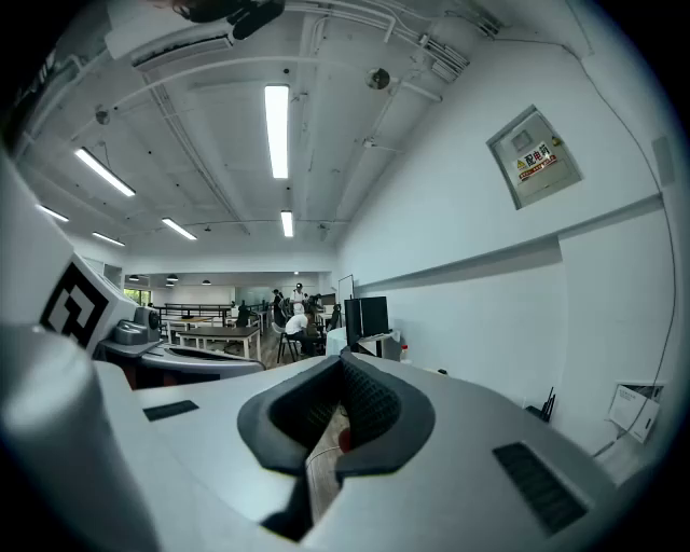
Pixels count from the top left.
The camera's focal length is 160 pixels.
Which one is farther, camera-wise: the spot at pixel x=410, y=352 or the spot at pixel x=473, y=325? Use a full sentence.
Of the spot at pixel x=410, y=352 and the spot at pixel x=473, y=325, the one with the larger depth is the spot at pixel x=410, y=352.

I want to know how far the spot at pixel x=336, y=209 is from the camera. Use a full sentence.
The z-distance from the camera to the spot at pixel x=336, y=209 is 3.14 metres.

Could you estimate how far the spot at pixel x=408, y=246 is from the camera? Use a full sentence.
The range from the camera to the spot at pixel x=408, y=246 is 1.77 metres.

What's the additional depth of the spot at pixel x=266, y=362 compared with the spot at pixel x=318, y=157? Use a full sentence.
Seen from the camera, the spot at pixel x=266, y=362 lies further off than the spot at pixel x=318, y=157 by about 0.49 metres.

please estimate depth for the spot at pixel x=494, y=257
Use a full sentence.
The distance from the camera to the spot at pixel x=494, y=257 is 0.95 metres.

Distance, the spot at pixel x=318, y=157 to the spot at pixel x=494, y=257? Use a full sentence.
The actual distance between the spot at pixel x=318, y=157 and the spot at pixel x=494, y=257 is close to 2.49 metres.

